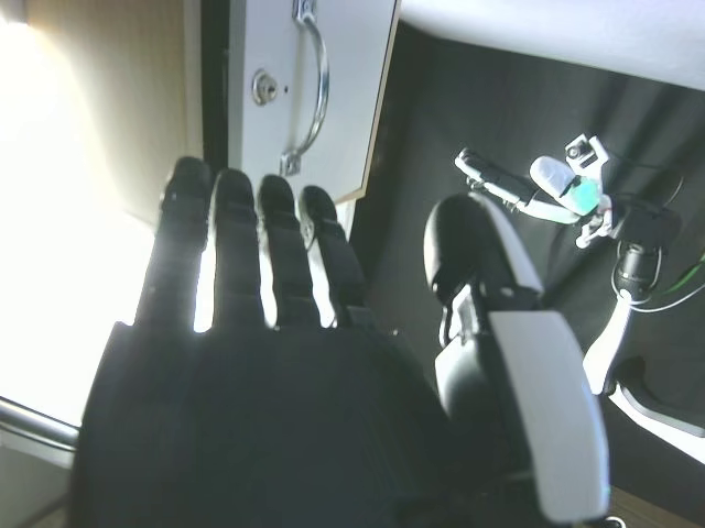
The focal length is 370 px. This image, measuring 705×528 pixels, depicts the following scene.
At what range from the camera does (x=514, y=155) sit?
0.913m

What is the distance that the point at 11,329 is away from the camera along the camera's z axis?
0.348 metres

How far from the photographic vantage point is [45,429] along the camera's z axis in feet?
1.213

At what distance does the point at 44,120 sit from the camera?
0.303m

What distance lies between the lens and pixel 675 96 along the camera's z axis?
745 millimetres

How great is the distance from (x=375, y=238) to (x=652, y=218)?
0.741 m

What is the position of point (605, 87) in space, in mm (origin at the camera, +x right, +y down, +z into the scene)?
(535, -451, 794)

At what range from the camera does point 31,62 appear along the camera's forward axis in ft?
0.924

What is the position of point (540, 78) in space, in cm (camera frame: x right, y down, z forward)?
(41.2, -49.6, 84.3)

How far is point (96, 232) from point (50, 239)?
3.9cm

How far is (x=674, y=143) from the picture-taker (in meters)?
0.768

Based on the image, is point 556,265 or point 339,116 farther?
point 556,265

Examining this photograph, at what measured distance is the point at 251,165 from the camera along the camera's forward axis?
0.929ft

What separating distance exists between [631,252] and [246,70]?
1.908ft

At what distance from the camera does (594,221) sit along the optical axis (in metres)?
0.524

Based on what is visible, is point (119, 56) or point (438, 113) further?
point (438, 113)

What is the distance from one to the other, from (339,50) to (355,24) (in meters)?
0.039

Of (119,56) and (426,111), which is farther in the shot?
(426,111)

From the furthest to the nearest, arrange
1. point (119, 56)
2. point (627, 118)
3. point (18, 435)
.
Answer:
point (627, 118), point (18, 435), point (119, 56)

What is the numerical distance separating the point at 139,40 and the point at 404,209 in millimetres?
882

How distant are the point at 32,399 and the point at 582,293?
1.056 meters

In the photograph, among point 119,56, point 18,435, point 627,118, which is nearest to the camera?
point 119,56

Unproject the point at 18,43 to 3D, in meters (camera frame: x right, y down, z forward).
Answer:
(-0.269, -0.193, 0.271)
